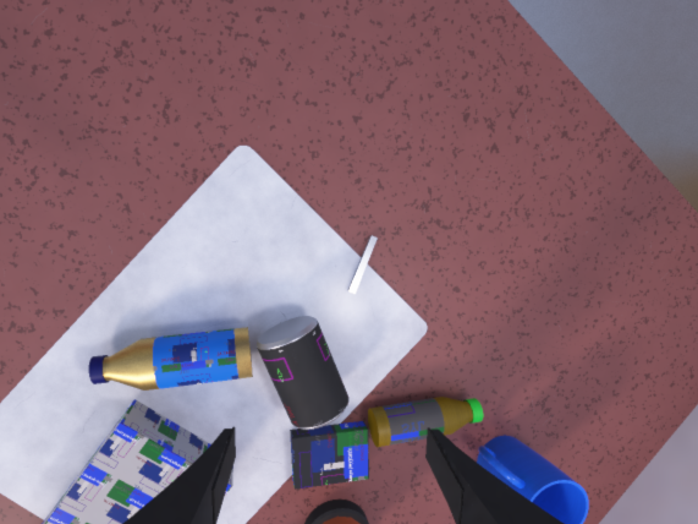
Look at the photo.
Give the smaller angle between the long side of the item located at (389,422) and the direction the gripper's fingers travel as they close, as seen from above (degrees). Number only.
6

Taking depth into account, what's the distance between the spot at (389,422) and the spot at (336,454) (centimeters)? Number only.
7.9

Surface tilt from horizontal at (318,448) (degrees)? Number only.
0

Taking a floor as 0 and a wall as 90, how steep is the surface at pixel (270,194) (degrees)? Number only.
0

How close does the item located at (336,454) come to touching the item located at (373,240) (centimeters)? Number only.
17.1

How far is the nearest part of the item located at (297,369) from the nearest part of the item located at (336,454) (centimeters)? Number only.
2.8

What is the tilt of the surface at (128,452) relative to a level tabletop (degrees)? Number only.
0

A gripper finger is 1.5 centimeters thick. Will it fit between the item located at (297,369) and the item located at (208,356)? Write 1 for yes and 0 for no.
0

